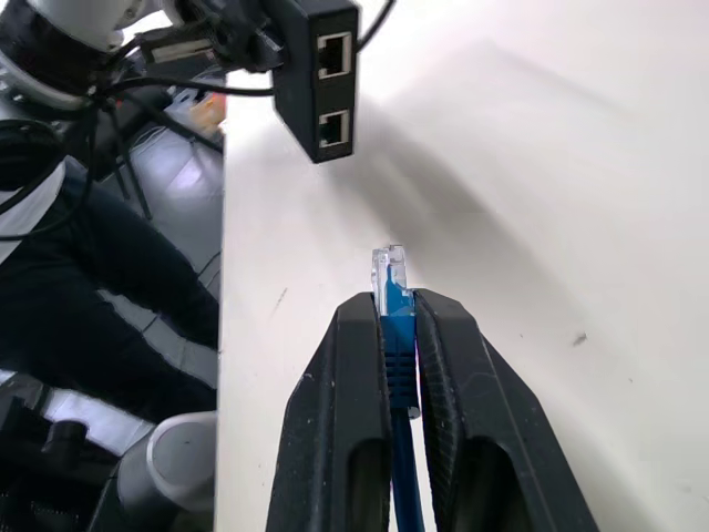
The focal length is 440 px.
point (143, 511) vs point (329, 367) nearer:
Point (329, 367).
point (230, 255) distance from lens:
29.2 centimetres.
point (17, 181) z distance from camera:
26.0 centimetres.
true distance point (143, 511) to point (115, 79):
29.4 centimetres.
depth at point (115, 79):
25.5 centimetres.
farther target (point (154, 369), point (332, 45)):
Point (154, 369).
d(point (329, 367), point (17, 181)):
28.3 centimetres.
